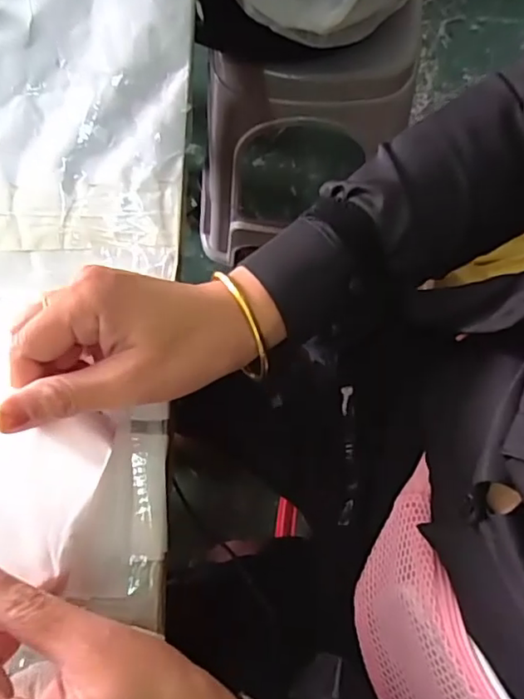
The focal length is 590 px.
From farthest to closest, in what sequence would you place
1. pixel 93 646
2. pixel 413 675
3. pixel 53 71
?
pixel 53 71, pixel 413 675, pixel 93 646

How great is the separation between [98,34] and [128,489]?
0.325 m

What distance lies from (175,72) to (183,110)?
0.035 metres

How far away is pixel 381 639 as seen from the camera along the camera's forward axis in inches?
14.29

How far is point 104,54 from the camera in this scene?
1.363 feet

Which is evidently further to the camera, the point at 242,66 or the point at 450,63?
the point at 450,63

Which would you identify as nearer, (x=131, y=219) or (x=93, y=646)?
(x=93, y=646)

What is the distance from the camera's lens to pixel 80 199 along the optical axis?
382mm

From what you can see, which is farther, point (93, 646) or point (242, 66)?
point (242, 66)

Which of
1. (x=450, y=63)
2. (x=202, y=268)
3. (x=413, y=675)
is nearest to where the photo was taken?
(x=413, y=675)

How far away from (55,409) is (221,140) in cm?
72.2

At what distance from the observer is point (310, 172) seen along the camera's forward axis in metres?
1.249

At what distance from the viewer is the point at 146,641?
246 millimetres

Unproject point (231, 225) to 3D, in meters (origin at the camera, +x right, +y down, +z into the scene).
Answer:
(-0.060, -0.223, 1.068)

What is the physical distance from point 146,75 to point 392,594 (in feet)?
1.235

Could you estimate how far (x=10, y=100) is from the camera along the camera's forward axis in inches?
15.89

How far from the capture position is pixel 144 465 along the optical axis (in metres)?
0.328

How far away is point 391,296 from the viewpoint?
343 millimetres

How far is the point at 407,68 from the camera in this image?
76.9cm

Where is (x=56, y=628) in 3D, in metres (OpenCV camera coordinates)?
(-0.085, 0.115, 0.238)

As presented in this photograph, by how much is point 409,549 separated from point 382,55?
0.639 meters

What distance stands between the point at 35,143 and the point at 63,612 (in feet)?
0.992

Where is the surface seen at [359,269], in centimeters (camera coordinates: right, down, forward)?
(5.1, -4.4, 32.9)
